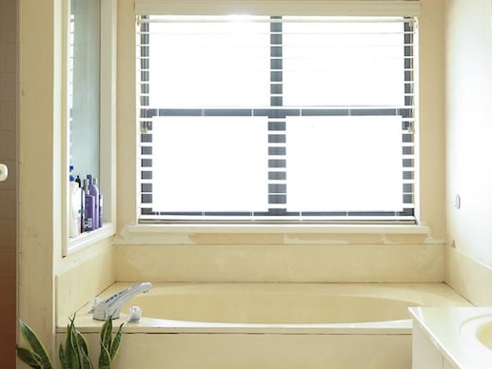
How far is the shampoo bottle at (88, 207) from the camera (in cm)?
337.3
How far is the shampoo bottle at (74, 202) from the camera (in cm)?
314.8
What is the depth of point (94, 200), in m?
3.42
